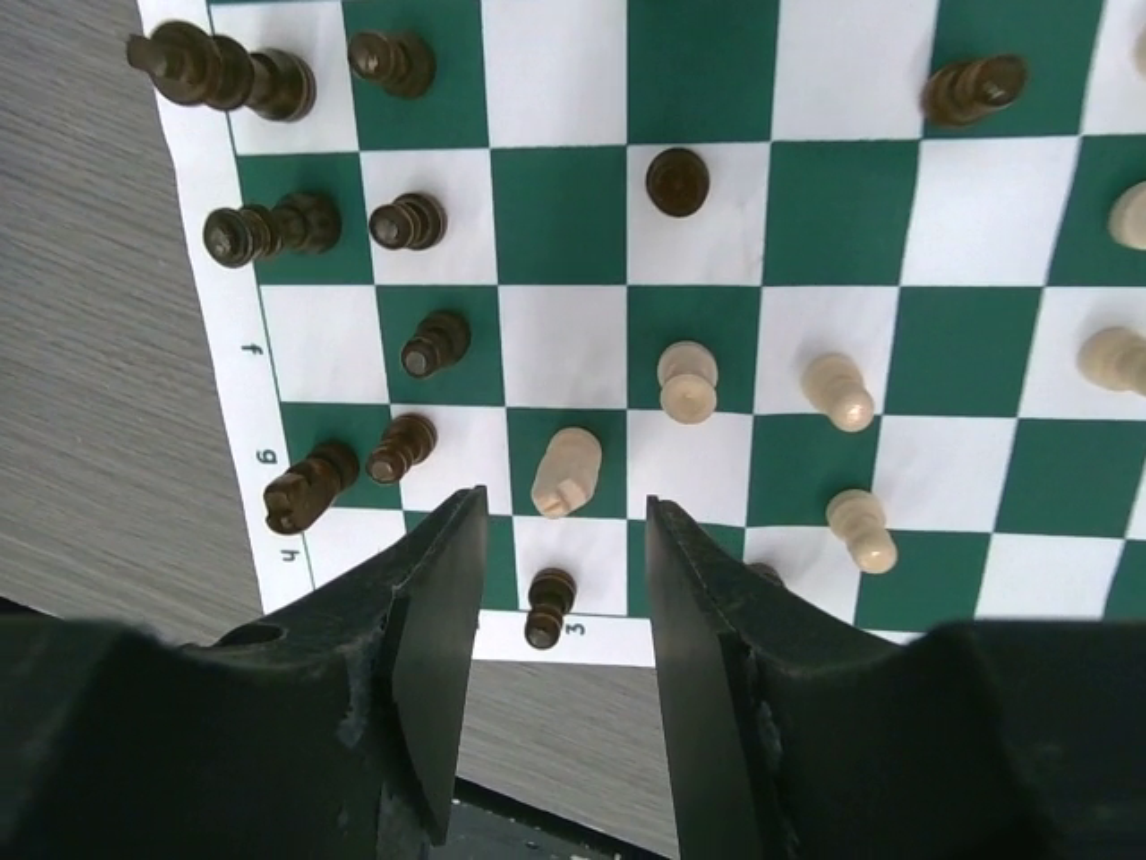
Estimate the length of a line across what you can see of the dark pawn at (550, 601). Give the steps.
Actual size ≈ 2.8 cm
Endpoints: (542, 650), (556, 568)
Size in the image = √((556 - 542)² + (650 - 568)²) = 83 px
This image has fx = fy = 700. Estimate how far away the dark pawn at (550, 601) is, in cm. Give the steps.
Distance from the camera = focal length × actual size / size in the image = 700 × 2.8 / 83 = 23.6 cm
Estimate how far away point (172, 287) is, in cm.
21.5
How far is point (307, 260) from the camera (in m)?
0.20
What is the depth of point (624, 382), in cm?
20.7
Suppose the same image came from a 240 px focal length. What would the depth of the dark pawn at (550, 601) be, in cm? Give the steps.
Distance from the camera = focal length × actual size / size in the image = 240 × 2.8 / 83 = 8.1 cm
